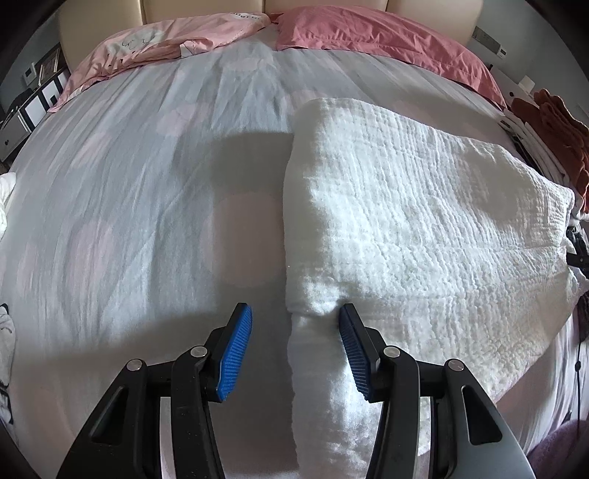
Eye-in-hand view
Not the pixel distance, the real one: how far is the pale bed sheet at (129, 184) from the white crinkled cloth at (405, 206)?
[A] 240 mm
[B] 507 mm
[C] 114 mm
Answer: A
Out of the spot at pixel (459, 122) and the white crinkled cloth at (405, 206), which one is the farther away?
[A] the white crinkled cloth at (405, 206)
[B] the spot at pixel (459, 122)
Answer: B
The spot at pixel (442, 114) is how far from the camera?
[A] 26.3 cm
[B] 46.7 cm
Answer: A
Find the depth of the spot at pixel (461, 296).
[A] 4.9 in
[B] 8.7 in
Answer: A
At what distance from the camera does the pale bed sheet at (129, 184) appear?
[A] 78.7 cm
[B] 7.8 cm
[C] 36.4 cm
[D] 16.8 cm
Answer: D
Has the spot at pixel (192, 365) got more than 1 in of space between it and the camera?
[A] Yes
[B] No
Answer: A
